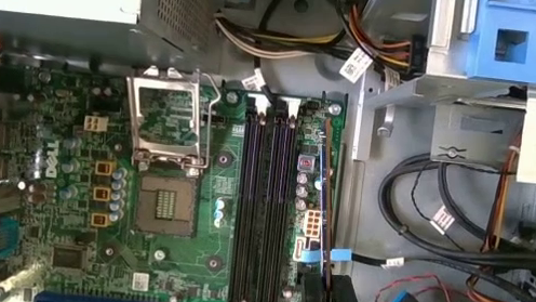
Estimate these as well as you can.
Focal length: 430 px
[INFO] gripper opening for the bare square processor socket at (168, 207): 0.041 meters
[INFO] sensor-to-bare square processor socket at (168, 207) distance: 0.303 meters
